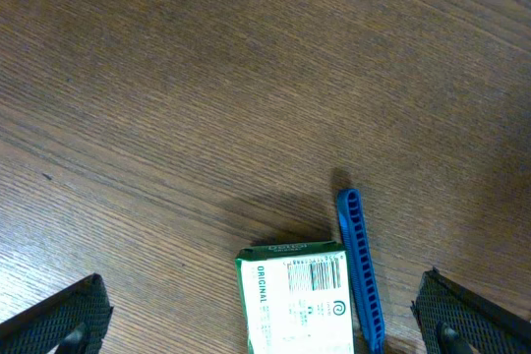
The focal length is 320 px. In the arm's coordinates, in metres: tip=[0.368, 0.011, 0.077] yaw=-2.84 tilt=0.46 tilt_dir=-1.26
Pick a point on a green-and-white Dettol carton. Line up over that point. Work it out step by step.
Green-and-white Dettol carton: at (294, 284)
Where the gripper would land: (264, 236)
Offset right in the image ≈ 0.014 m
Offset up in the image ≈ -0.018 m
Image right, in the arm's axes = (cos(yaw), sin(yaw)) = (cos(-2.84), sin(-2.84)) = (-0.955, -0.297)
Image up, in the arm's axes = (-sin(yaw), cos(yaw)) = (0.297, -0.955)
Move = offset right × image right + offset up × image up = 0.014 × (-0.955, -0.297) + (-0.018) × (0.297, -0.955) = (-0.019, 0.013) m
Goal = tip + move = (0.368, 0.011) + (-0.019, 0.013) = (0.349, 0.024) m
Distance to move = √((-0.019)² + 0.013²) = 0.023 m
Lined up before moving (within 0.02 m)? 0.023 ≥ 0.02, so no
